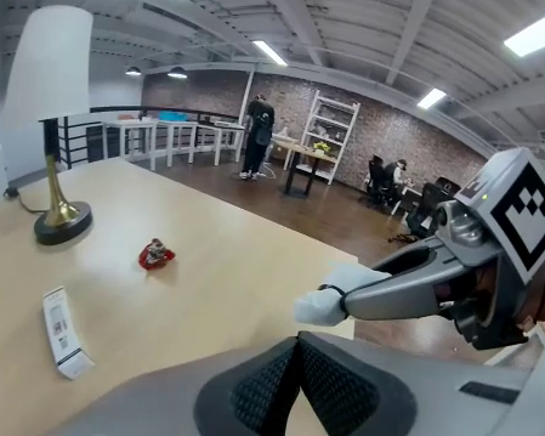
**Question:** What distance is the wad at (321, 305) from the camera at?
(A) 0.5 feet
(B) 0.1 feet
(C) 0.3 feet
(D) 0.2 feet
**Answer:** (A)

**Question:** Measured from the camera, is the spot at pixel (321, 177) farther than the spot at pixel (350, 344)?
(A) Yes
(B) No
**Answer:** (A)

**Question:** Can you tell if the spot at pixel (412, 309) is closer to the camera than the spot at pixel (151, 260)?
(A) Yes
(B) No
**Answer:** (A)

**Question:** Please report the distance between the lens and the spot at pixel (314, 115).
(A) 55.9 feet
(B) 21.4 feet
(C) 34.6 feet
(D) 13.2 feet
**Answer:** (D)

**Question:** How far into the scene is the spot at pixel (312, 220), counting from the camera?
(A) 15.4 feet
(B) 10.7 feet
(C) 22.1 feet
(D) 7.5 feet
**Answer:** (D)

